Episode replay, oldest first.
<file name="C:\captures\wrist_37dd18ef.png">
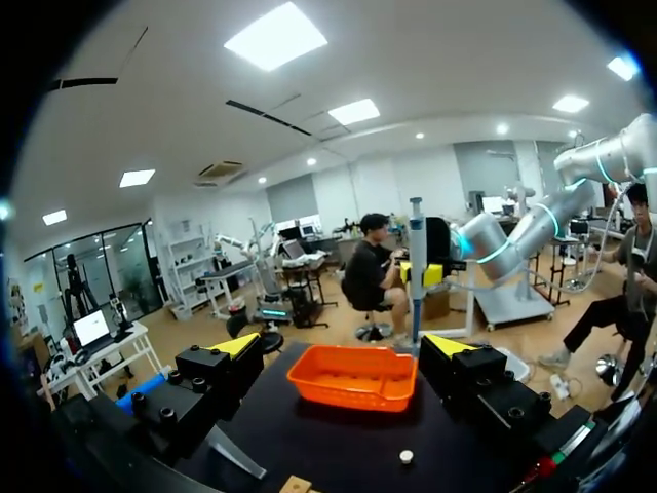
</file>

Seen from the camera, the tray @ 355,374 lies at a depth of 2 feet.
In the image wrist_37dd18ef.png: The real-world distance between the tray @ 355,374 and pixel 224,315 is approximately 11 feet.
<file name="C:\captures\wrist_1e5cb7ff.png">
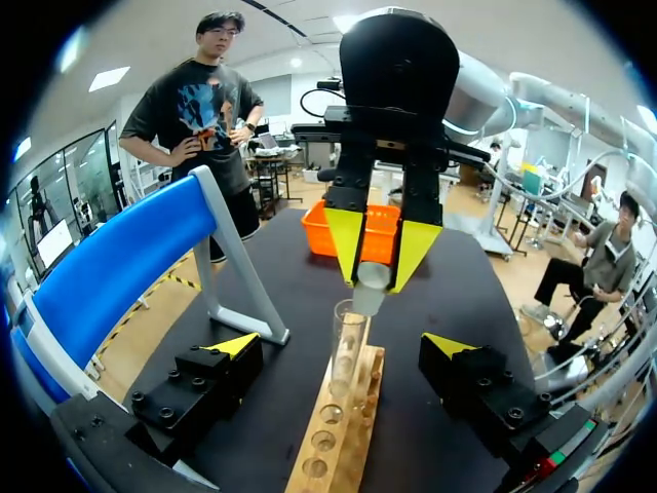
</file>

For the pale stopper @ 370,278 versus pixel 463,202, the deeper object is pixel 463,202.
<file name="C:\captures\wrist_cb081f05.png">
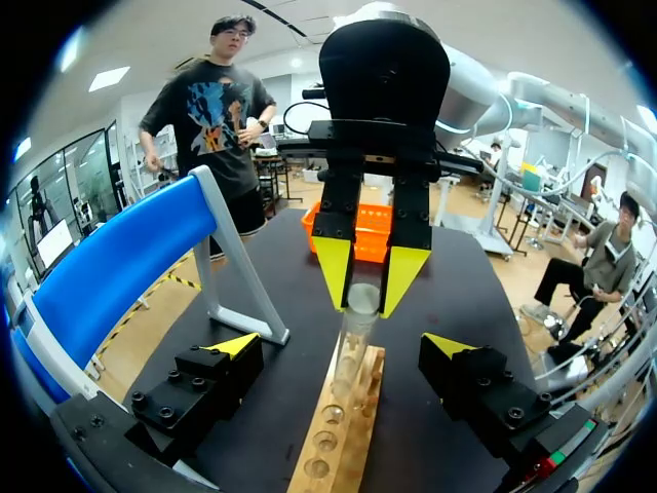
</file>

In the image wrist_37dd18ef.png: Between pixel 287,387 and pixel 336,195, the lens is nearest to pixel 287,387.
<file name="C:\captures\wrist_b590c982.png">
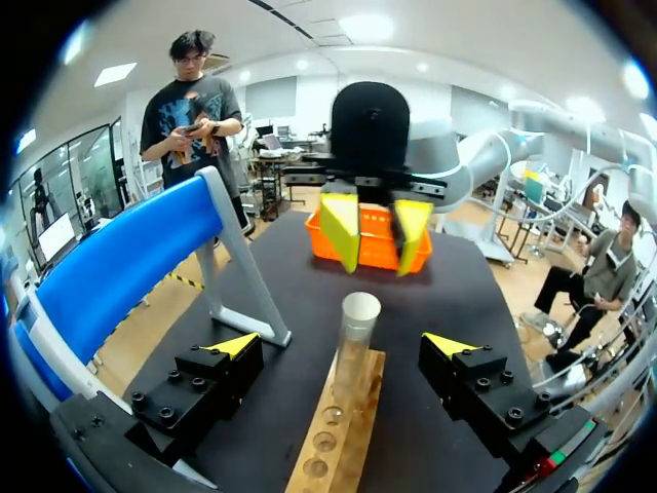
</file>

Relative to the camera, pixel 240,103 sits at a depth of 15 feet.
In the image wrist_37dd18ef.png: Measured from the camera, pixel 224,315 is 10 feet away.
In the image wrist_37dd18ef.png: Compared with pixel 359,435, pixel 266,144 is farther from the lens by 9 feet.
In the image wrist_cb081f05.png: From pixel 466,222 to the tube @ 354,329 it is 9 feet.
